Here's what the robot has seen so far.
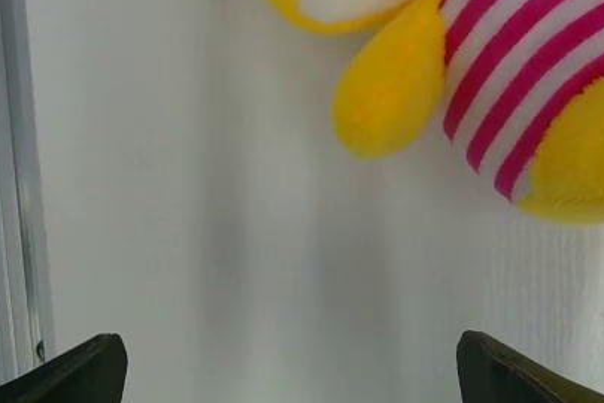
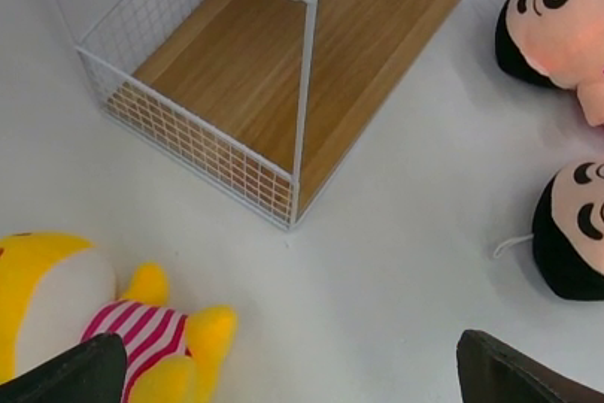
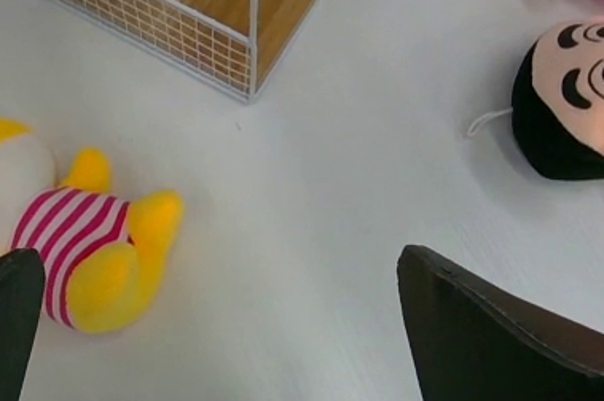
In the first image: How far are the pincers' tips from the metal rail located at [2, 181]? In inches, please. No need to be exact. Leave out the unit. 8
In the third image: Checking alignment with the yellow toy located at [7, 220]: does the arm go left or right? left
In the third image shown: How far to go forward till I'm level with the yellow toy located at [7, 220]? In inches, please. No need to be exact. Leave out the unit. 5
